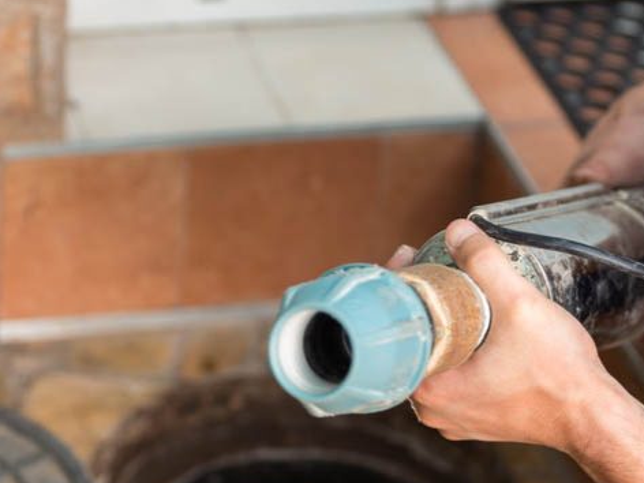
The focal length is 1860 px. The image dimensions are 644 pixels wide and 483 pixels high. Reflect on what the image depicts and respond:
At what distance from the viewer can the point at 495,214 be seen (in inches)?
55.1

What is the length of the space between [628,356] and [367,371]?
33.7 inches

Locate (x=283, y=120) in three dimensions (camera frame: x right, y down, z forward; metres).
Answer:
(-0.05, -0.14, 2.19)

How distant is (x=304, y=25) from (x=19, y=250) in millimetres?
532

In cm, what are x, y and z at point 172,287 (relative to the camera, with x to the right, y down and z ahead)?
(-18, 5, 221)

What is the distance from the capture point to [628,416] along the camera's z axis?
124 cm

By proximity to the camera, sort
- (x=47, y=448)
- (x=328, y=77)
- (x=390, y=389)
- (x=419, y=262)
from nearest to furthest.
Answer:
(x=390, y=389) → (x=419, y=262) → (x=47, y=448) → (x=328, y=77)

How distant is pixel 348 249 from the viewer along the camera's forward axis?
2245 mm

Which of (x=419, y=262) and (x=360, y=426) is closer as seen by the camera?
(x=419, y=262)

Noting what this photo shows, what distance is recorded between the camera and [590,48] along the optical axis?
2436mm

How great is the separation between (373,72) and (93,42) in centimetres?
35

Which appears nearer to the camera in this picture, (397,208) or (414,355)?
(414,355)

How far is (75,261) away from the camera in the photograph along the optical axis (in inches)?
84.5

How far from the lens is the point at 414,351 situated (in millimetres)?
1112

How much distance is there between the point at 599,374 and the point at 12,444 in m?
0.88

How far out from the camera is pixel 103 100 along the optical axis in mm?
2195

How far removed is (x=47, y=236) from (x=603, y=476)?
1.00m

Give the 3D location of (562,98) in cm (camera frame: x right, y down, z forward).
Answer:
(30, -18, 230)

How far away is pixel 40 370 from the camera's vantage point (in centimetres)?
214

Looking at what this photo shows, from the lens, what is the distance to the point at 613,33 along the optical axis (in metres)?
2.48

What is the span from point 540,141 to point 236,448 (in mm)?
507

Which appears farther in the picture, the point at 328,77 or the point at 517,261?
the point at 328,77

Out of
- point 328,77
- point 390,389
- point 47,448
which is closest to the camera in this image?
point 390,389
